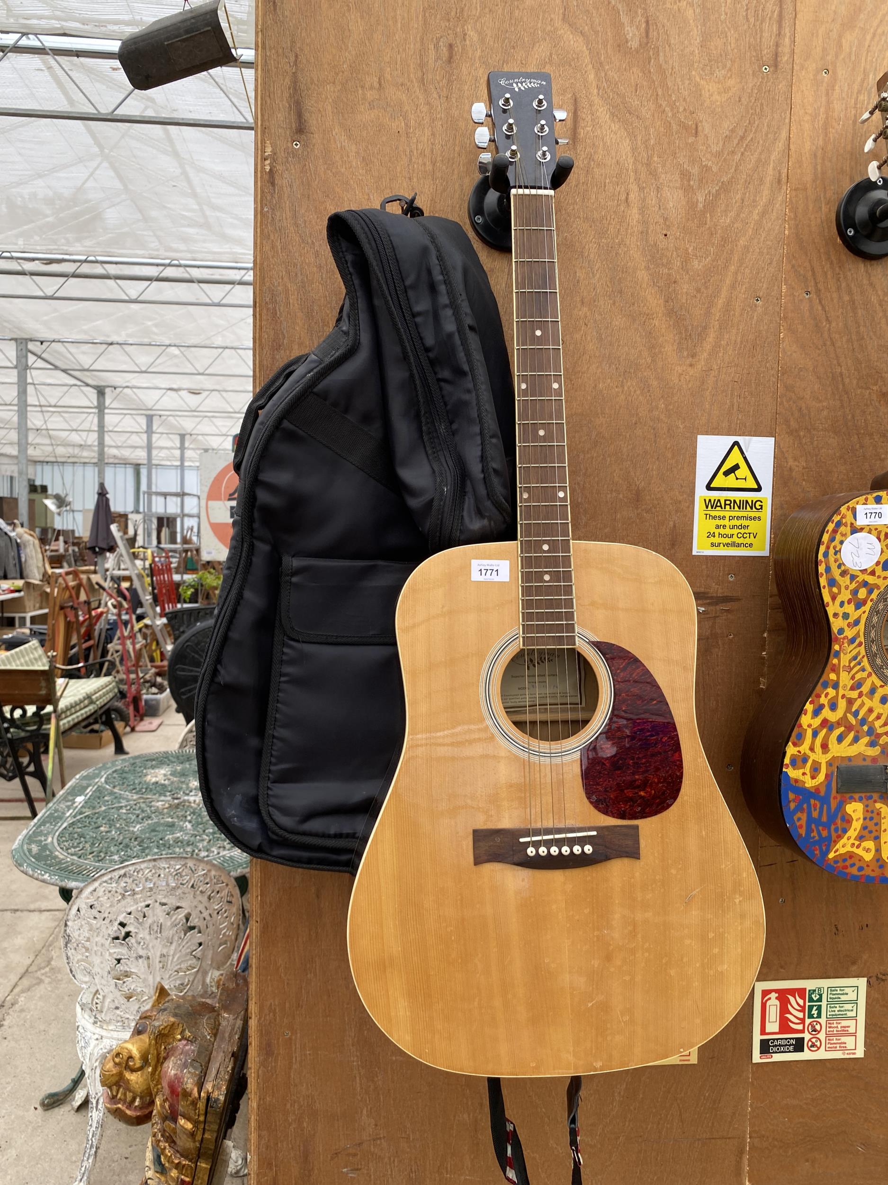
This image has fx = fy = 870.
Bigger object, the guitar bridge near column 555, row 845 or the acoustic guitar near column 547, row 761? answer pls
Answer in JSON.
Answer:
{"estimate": "acoustic guitar"}
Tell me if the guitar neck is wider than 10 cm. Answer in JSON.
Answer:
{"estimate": false}
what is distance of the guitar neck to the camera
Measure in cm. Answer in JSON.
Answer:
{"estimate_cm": 93.3}
